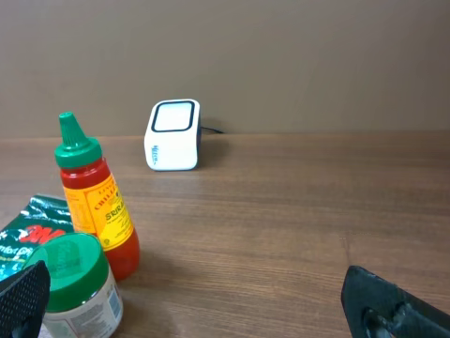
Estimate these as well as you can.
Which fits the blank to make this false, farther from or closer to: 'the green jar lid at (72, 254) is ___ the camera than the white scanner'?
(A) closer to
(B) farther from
(B)

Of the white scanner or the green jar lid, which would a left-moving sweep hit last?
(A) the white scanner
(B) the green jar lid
(B)

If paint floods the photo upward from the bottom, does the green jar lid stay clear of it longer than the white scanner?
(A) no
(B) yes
(A)

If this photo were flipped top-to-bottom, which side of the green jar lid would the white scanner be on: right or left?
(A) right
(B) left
(A)

